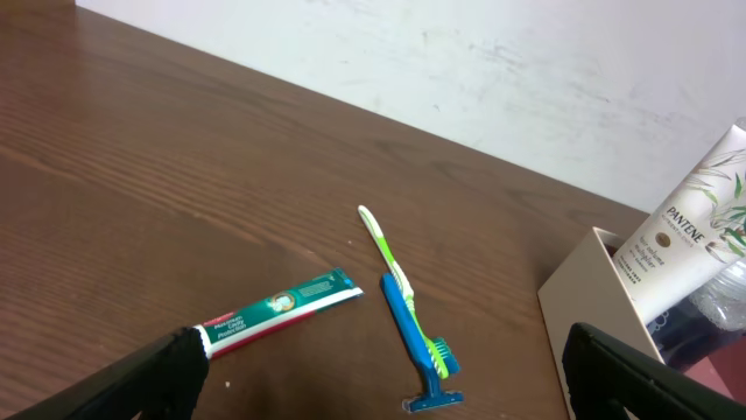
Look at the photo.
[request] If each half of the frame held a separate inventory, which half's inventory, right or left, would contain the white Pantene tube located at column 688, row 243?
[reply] Right.
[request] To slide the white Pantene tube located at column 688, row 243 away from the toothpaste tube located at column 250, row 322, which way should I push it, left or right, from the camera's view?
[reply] Right.
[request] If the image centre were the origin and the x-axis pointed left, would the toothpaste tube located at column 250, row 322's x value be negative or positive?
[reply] Positive.
